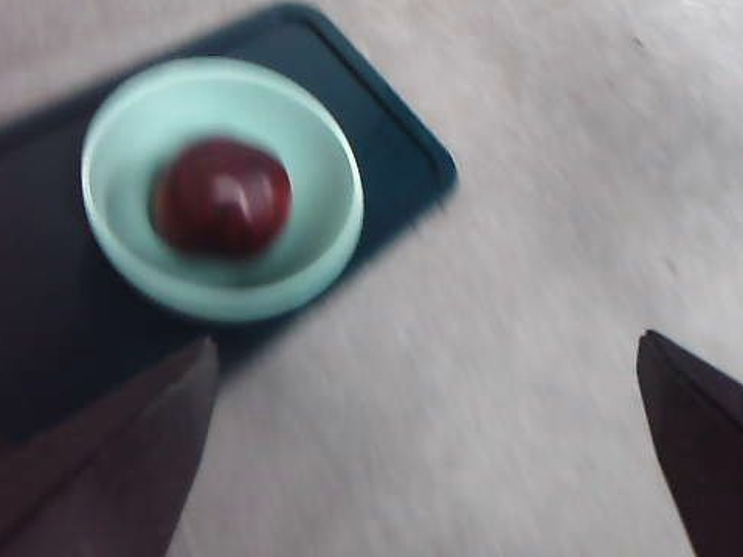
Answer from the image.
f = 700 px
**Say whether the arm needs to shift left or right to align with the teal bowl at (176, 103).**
Left

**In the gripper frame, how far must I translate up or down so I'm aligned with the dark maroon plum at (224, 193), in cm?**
4.4 cm down

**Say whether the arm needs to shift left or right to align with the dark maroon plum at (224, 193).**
Left

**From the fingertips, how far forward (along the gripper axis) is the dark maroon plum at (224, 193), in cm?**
Approx. 19.4 cm

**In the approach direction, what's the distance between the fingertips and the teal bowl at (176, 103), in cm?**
Approx. 23.0 cm

